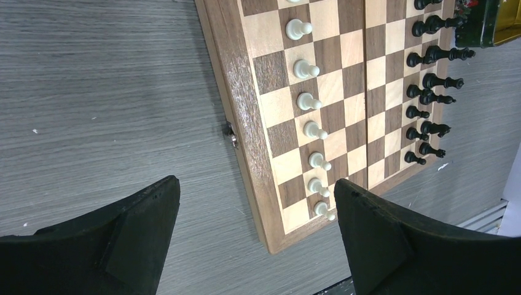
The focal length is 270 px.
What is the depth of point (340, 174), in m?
0.299
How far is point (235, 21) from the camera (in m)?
0.197
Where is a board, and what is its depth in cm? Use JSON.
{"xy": [254, 53], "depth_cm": 21.1}
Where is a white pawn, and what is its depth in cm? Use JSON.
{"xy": [313, 132], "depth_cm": 25.3}
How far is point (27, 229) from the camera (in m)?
0.199
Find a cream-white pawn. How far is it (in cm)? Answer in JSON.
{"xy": [305, 70], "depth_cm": 22.2}
